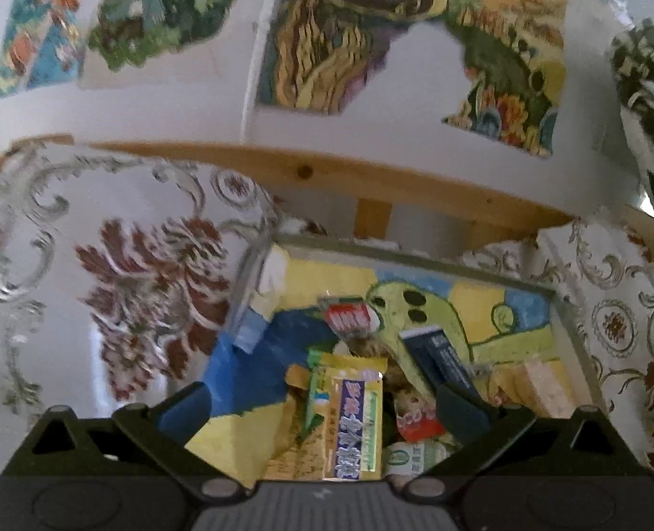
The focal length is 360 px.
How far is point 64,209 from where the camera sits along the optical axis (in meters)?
0.244

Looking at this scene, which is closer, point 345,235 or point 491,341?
point 491,341

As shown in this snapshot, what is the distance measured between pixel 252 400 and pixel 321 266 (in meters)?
0.165

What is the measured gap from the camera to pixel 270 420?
22.7cm

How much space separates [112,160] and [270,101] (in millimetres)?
256

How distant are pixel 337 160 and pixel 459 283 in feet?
0.743

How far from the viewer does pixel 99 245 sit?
0.794 feet

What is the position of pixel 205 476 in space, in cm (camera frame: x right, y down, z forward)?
(-2.5, 4.2, 5.8)

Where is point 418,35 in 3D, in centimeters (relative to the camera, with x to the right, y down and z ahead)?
(14.3, -36.9, 45.7)

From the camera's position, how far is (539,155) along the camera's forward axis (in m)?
0.543

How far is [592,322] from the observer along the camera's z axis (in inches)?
13.69

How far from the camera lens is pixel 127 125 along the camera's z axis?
45.9 centimetres

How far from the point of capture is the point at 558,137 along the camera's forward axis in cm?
53.2

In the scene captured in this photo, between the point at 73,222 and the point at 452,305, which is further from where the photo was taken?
the point at 452,305

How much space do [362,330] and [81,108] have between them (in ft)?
1.830

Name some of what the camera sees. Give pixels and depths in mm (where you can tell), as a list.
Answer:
- red-white packet (350, 318): 300 mm
- pale bar (545, 384): 255 mm
- yellow-green packet (351, 422): 209 mm
- clear-walled box (414, 261)
- wooden rail (321, 171): 463 mm
- dark blue packet (440, 356): 292 mm

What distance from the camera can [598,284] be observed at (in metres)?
0.370

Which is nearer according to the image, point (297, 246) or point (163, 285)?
point (163, 285)
